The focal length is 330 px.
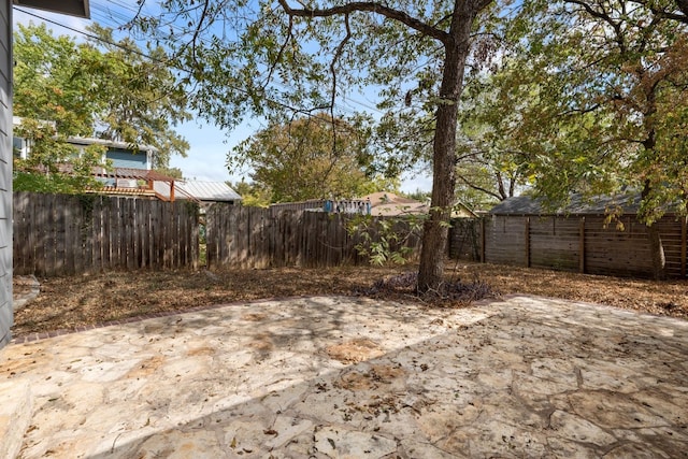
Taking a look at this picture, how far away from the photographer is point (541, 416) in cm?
199

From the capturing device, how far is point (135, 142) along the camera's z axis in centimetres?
451

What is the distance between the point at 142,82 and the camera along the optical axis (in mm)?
3973

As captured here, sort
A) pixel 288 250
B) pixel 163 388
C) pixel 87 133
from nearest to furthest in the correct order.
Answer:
pixel 163 388 → pixel 288 250 → pixel 87 133

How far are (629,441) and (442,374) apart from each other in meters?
1.08

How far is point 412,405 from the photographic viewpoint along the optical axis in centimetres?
208

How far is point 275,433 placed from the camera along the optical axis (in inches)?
70.1

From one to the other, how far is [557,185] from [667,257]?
503 cm

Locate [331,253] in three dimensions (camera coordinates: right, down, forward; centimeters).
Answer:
(-32, 61, 861)

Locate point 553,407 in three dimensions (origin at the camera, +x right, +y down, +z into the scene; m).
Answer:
(1.31, 1.11, 2.08)

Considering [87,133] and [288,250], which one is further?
[87,133]

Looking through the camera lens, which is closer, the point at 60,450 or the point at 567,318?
the point at 60,450

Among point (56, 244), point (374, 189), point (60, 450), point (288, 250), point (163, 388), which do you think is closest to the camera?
point (60, 450)

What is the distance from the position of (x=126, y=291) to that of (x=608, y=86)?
30.2 ft

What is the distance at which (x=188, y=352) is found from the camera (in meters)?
2.87

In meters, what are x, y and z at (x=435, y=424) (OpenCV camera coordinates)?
(0.52, 1.11, 1.90)

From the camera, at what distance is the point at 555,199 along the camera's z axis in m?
5.82

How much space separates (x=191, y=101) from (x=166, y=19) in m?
0.97

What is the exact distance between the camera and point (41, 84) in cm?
1309

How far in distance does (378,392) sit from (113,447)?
149cm

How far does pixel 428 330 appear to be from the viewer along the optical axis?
141 inches

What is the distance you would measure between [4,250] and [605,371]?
5.09m

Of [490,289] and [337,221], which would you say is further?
[337,221]
